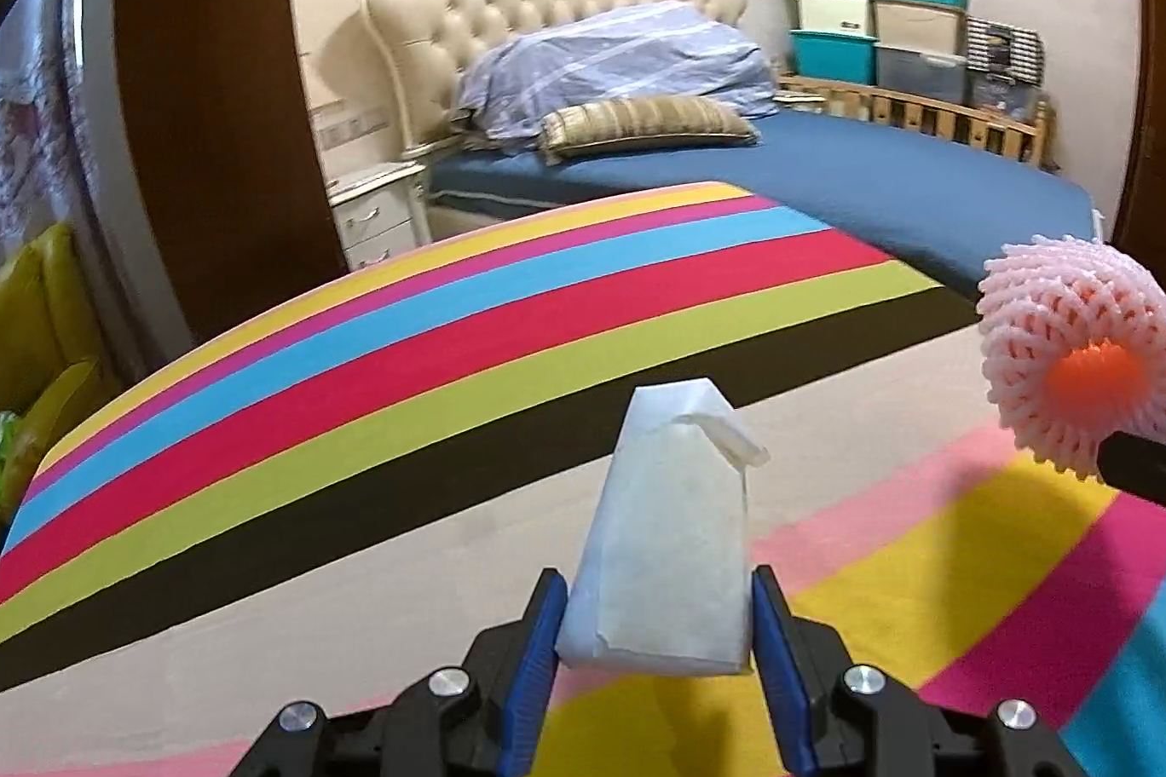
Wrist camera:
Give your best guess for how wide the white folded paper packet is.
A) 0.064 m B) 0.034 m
B
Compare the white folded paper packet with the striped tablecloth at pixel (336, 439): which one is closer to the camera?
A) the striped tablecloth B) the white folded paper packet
B
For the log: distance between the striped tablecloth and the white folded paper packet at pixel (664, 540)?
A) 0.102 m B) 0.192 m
B
